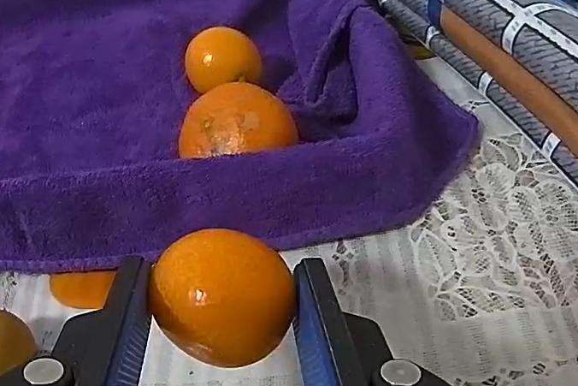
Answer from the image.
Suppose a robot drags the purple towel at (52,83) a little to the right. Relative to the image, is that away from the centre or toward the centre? Toward the centre
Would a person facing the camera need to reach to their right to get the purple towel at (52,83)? Yes
